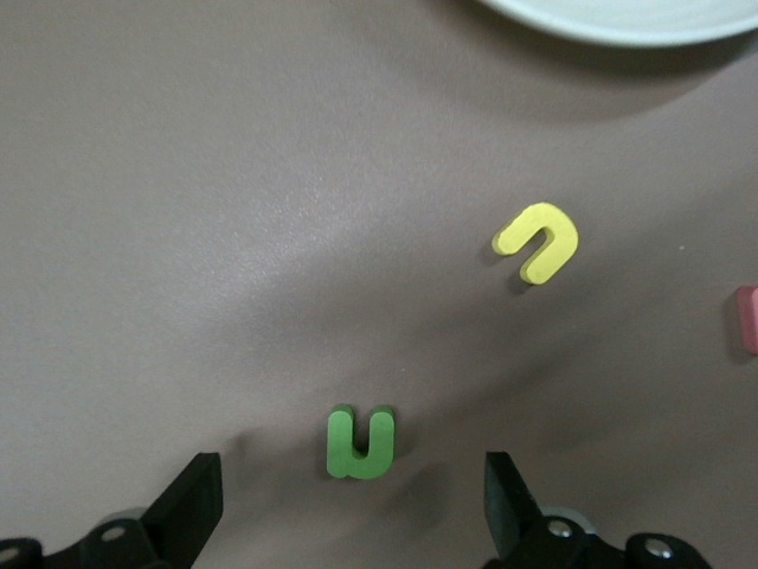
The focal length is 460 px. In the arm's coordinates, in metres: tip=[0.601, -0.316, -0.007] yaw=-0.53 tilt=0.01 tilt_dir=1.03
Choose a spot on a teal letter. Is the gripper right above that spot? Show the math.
Teal letter: at (346, 461)
Where the gripper would land: (353, 463)
Gap right in the picture ≈ -0.002 m
Gap up in the picture ≈ 0.003 m
Picture right, in the arm's axes = (cos(yaw), sin(yaw)) = (cos(-0.53), sin(-0.53)) = (0.863, -0.506)
Picture up, in the arm's axes = (-sin(yaw), cos(yaw)) = (0.506, 0.863)
Move = gap right * picture right + gap up * picture up = -0.002 * (0.863, -0.506) + 0.003 * (0.506, 0.863) = (0.000, 0.004) m
Target = tip + move = (0.601, -0.316) + (0.000, 0.004) = (0.601, -0.312) m
Distance to move = sqrt(0.000^2 + 0.004^2) = 0.004 m
Lined up (within 0.02 m)? 0.004 < 0.02, so yes
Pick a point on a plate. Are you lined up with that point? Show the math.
Plate: at (609, 23)
Where the gripper would land: (353, 463)
Gap right in the picture ≈ 0.085 m
Gap up in the picture ≈ 0.146 m
Picture right, in the arm's axes = (cos(yaw), sin(yaw)) = (cos(-0.53), sin(-0.53)) = (0.863, -0.506)
Picture up, in the arm's axes = (-sin(yaw), cos(yaw)) = (0.506, 0.863)
Move = gap right * picture right + gap up * picture up = 0.085 * (0.863, -0.506) + 0.146 * (0.506, 0.863) = (0.147, 0.083) m
Target = tip + move = (0.601, -0.316) + (0.147, 0.083) = (0.748, -0.233) m
Distance to move = sqrt(0.147^2 + 0.083^2) = 0.169 m
Lined up (within 0.02 m)? 0.169 >= 0.02, so no
